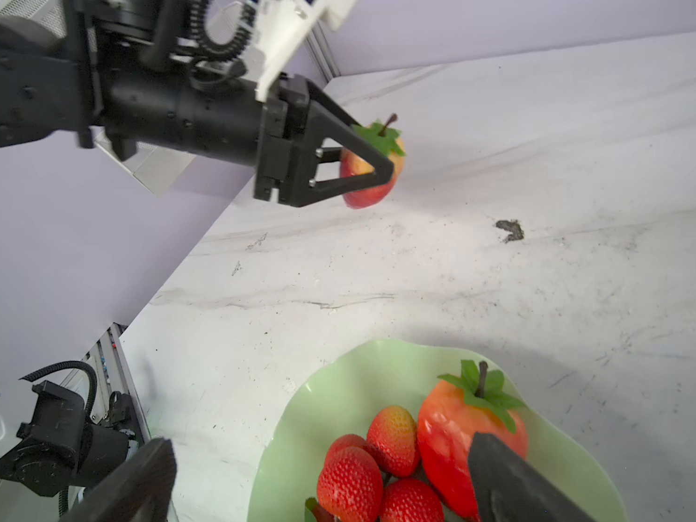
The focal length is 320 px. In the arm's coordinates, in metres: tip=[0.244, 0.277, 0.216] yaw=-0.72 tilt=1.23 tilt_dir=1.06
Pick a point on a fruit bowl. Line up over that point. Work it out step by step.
Fruit bowl: at (387, 372)
Where the gripper would land: (430, 503)
Error right in the image ≈ -0.021 m
Error up in the image ≈ 0.087 m
Image right, in the arm's axes = (cos(yaw), sin(yaw)) = (cos(-0.72), sin(-0.72)) = (0.752, -0.659)
Image up, in the arm's axes = (-sin(yaw), cos(yaw)) = (0.659, 0.752)
Move = error right × image right + error up × image up = -0.021 × (0.752, -0.659) + 0.087 × (0.659, 0.752) = (0.042, 0.079) m
New position = tip + move = (0.244, 0.277) + (0.042, 0.079) = (0.286, 0.356) m
Length of the move = √(0.042² + 0.079²) = 0.089 m
Lined up before the move (within 0.02 m)? 0.089 ≥ 0.02, so no
